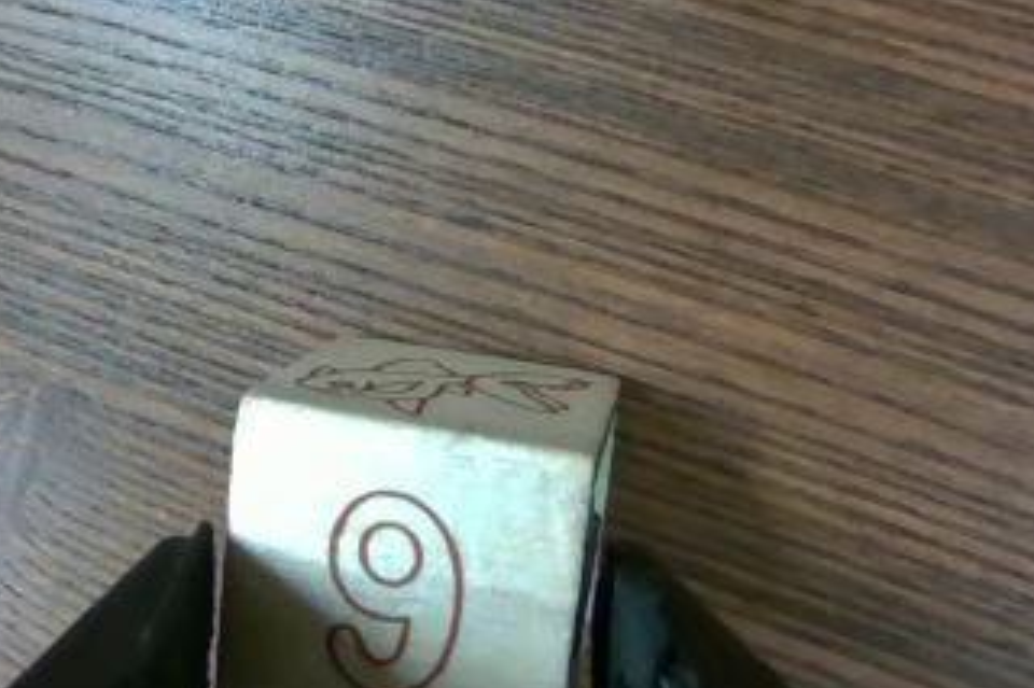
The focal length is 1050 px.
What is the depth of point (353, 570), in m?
0.087
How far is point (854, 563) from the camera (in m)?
0.109
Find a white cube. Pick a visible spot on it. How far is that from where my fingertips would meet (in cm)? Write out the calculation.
Where the fingertips would meet: at (401, 588), depth ≈ 9.5 cm
White cube: at (418, 495), depth ≈ 8.6 cm
Ahead = object depth − fingertip depth = 8.6 − 9.5 = -0.9 cm
Right of the fingertips ≈ 0.1 cm
Down from the fingertips ≈ -1.1 cm
Straight-line distance = √(ahead² + right² + down²) = √((-0.9)² + 0.1² + (-1.1)²) = 1.4 cm
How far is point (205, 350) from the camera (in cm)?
12.9
